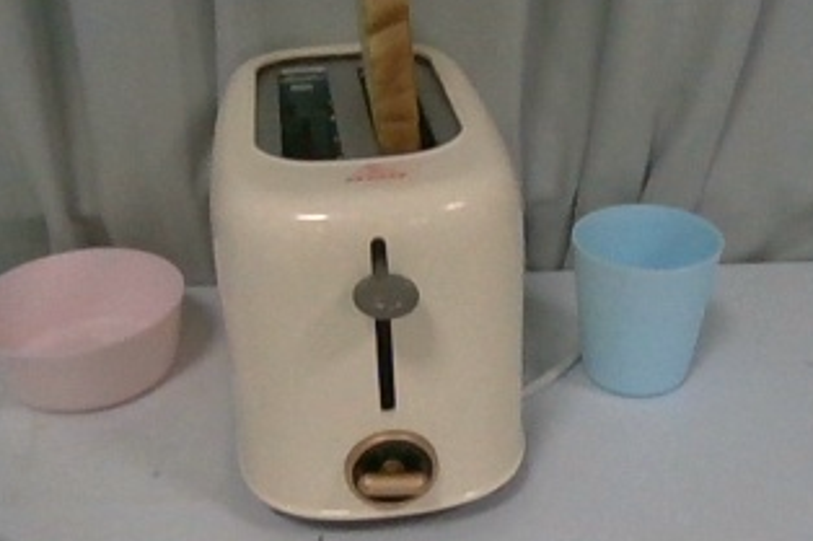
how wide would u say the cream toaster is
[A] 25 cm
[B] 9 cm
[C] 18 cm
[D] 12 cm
[D] 12 cm
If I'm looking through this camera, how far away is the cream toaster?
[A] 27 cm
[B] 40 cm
[B] 40 cm
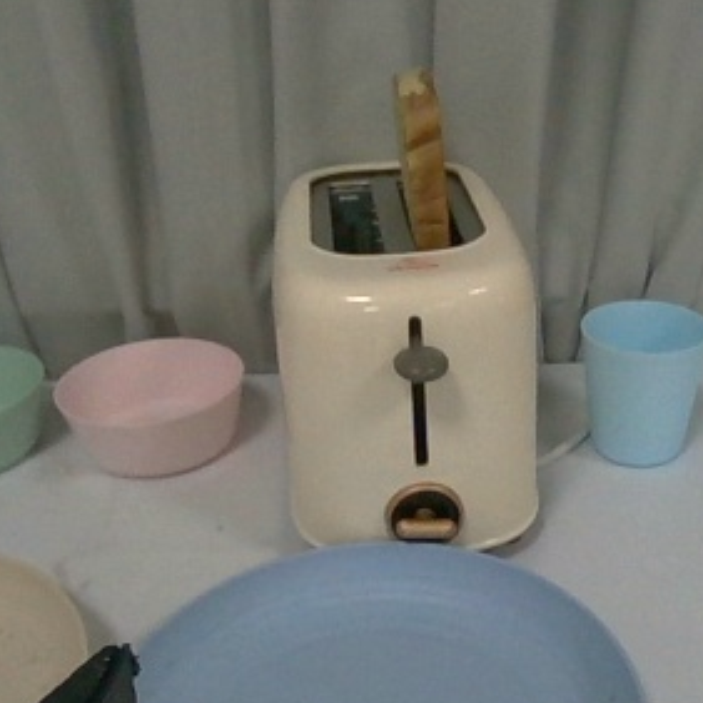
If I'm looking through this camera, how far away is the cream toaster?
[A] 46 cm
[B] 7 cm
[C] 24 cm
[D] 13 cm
[A] 46 cm
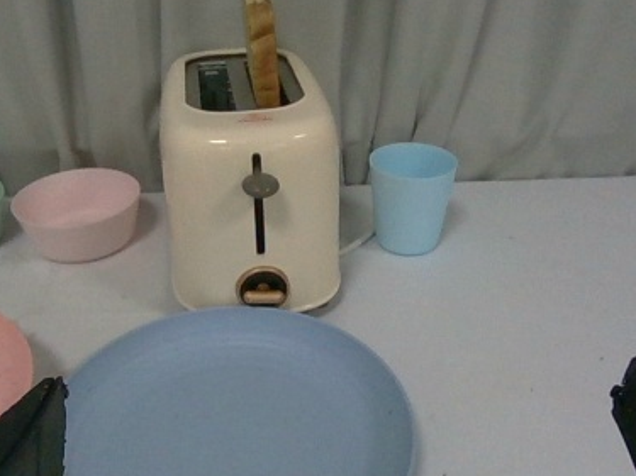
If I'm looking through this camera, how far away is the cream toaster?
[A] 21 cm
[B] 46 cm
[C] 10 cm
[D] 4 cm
[B] 46 cm
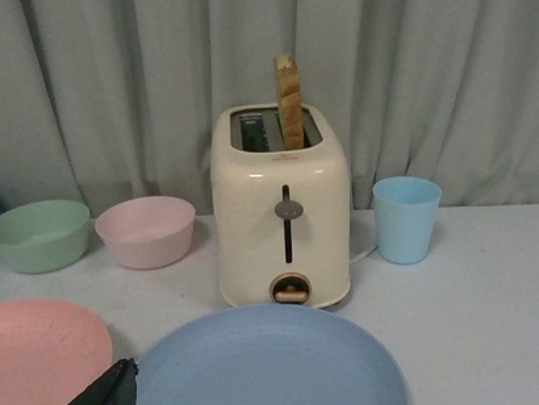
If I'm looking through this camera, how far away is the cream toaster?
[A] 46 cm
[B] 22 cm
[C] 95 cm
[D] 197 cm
[A] 46 cm
